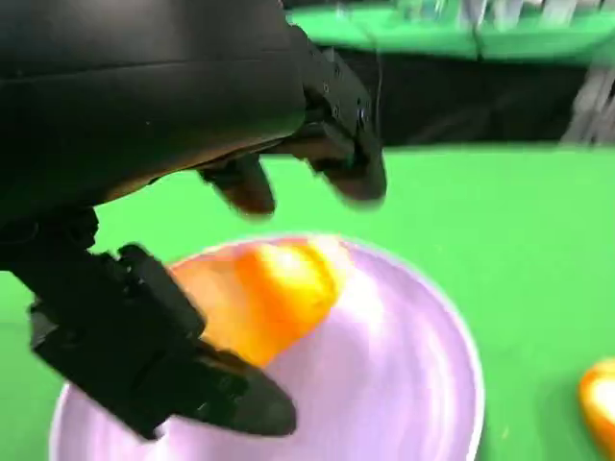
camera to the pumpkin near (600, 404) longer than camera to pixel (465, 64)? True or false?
false
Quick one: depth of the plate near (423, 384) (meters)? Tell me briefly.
The plate near (423, 384) has a depth from the camera of 0.188 meters.
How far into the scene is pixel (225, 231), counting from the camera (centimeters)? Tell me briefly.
The estimated depth of pixel (225, 231) from the camera is 32.4 centimeters.
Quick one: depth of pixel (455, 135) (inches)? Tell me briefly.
The distance from the camera to pixel (455, 135) is 27.0 inches.
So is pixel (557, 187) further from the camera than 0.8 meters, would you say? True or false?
false
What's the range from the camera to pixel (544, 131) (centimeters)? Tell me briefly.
The distance from the camera to pixel (544, 131) is 67.5 centimeters.
